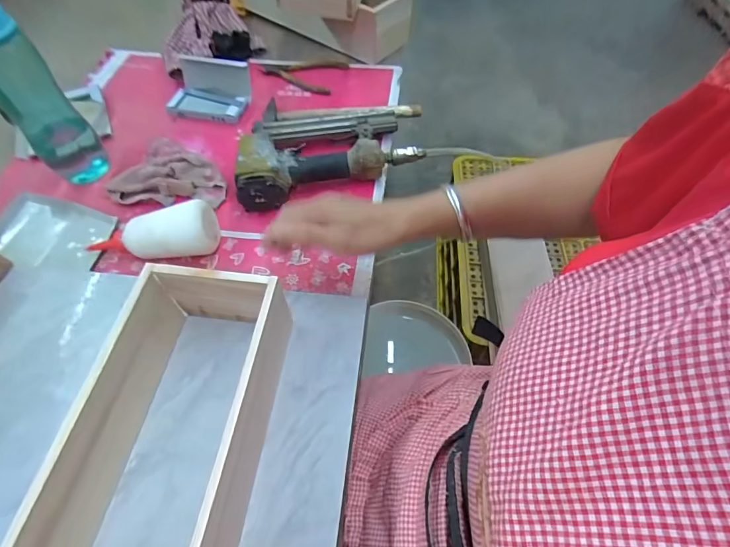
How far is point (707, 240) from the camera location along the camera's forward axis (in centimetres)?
17.0

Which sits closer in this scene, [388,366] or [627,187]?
[627,187]

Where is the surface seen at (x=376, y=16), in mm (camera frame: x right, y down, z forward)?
(20, -437, 690)

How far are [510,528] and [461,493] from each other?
0.152 meters

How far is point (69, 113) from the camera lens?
1.824 ft

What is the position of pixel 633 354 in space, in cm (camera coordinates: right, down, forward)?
(11.3, 3.4, 17.1)

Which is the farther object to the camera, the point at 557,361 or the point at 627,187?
the point at 627,187

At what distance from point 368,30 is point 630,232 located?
62.0cm

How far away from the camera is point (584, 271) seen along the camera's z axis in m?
0.221

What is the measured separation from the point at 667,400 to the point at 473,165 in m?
1.095

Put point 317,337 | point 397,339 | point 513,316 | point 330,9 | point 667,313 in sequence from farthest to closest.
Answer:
point 397,339, point 513,316, point 330,9, point 317,337, point 667,313

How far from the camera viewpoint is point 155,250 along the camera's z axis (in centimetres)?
48.2

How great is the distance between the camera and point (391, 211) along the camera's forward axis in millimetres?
381

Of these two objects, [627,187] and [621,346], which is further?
[627,187]

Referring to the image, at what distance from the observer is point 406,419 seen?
44.4 cm

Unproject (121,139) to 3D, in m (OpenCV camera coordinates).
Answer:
(-0.392, -0.216, 0.656)

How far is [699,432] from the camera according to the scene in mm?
147

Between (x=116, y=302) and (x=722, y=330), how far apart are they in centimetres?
51.3

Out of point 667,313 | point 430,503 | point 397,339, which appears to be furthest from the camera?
point 397,339

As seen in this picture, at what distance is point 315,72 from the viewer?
2.381 ft

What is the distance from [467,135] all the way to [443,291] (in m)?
1.010

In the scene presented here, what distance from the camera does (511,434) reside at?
0.204m

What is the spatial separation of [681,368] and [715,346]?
0.014 meters
